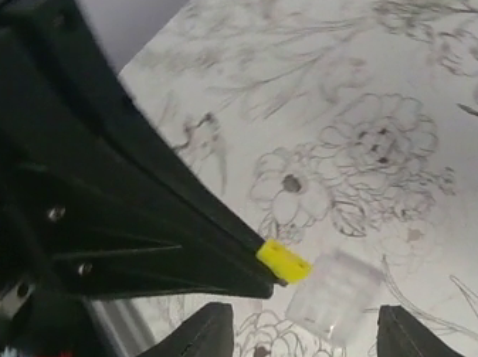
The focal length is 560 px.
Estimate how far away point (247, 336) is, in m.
0.460
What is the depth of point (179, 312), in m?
0.501
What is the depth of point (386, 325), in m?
0.138
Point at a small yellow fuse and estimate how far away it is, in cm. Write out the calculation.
Pixel: (281, 259)
Endpoints: (261, 248), (305, 277)
Apparent span = √((305 − 261)² + (277 − 248)²) = 53 px
True span ≈ 1.9 cm
Depth = focal length × true span ÷ apparent span = 560 × 1.9 ÷ 53 = 20.1 cm
